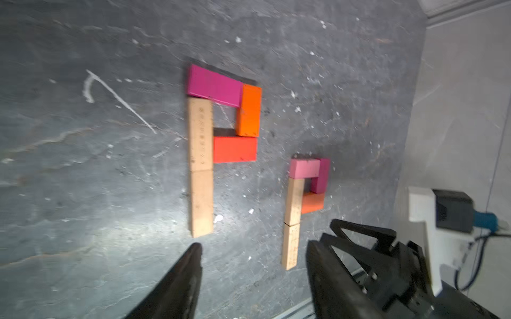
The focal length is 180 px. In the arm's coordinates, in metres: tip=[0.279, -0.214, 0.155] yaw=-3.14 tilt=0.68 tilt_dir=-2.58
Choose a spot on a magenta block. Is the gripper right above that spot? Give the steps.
Magenta block: at (320, 182)
Going straight down, the gripper lands at: (190, 188)
Error right in the image ≈ 0.229 m
Error up in the image ≈ -0.030 m, after correcting for the viewing angle (in raw pixels, the point is above the landing spot)
Image right, in the arm's axes = (cos(yaw), sin(yaw)) = (cos(-3.14), sin(-3.14)) = (-1.000, -0.002)
Image up, in the arm's axes = (-sin(yaw), cos(yaw)) = (0.002, -1.000)
Move = error right × image right + error up × image up = 0.229 × (-1.000, -0.002) + (-0.030) × (0.002, -1.000) = (-0.229, 0.030) m
New position = tip + move = (0.279, -0.214) + (-0.229, 0.030) = (0.050, -0.184) m
Length of the move = √((-0.229)² + 0.030²) = 0.231 m
Lined up (within 0.02 m)? 0.231 ≥ 0.02, so no
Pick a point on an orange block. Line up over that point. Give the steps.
Orange block: at (249, 111)
Going straight down, the gripper lands at: (190, 188)
Error right in the image ≈ 0.074 m
Error up in the image ≈ 0.082 m
Image right, in the arm's axes = (cos(yaw), sin(yaw)) = (cos(-3.14), sin(-3.14)) = (-1.000, -0.002)
Image up, in the arm's axes = (-sin(yaw), cos(yaw)) = (0.002, -1.000)
Move = error right × image right + error up × image up = 0.074 × (-1.000, -0.002) + 0.082 × (0.002, -1.000) = (-0.074, -0.082) m
New position = tip + move = (0.279, -0.214) + (-0.074, -0.082) = (0.205, -0.296) m
Length of the move = √((-0.074)² + (-0.082)²) = 0.110 m
Lined up before the move (within 0.02 m)? 0.110 ≥ 0.02, so no
